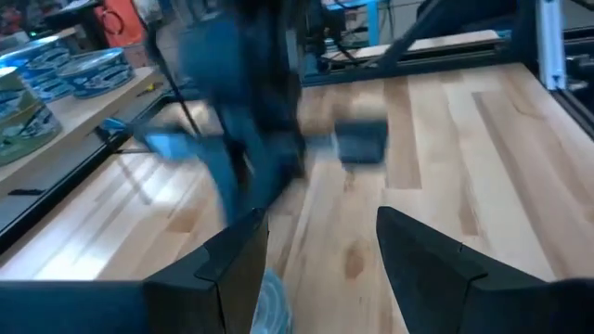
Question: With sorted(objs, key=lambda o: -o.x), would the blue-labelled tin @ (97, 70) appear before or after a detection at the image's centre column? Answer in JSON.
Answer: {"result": "after"}

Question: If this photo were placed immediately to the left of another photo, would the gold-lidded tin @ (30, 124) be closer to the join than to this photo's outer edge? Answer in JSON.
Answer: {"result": "no"}

